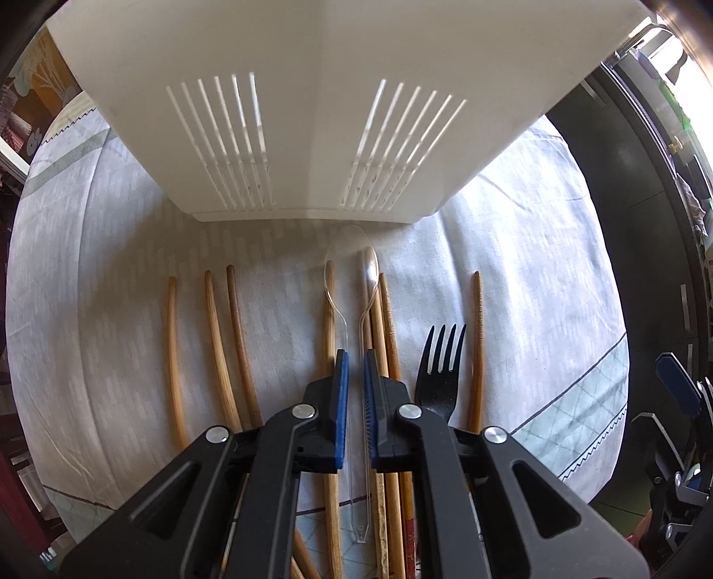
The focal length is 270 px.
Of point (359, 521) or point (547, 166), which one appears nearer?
point (359, 521)

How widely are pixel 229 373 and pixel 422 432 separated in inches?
3.81

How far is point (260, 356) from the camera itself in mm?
126

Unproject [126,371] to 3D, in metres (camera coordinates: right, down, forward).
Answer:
(-0.128, 0.045, 0.109)

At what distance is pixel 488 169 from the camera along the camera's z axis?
0.172 metres

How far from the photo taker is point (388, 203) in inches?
4.88

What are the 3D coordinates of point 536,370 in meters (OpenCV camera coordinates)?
(0.125, 0.054, 0.153)

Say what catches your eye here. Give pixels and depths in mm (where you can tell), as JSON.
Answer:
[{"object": "black plastic fork", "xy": [439, 379], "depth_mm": 138}, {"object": "white slotted utensil holder", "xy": [308, 111], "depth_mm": 61}, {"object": "cloth-covered table", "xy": [534, 249], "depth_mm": 169}, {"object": "clear plastic spoon", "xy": [356, 285]}]

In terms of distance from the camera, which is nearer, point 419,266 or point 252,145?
point 252,145

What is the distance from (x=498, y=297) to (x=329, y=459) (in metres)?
0.138

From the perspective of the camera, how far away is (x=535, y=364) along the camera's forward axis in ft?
0.503

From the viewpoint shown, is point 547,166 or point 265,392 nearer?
point 265,392

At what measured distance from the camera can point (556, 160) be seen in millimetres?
199

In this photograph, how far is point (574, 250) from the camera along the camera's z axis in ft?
0.592

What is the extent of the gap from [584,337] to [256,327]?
0.810ft

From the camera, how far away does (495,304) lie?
0.153 meters

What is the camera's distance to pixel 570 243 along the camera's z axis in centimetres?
18.1

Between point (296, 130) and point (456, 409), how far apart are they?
0.504 feet
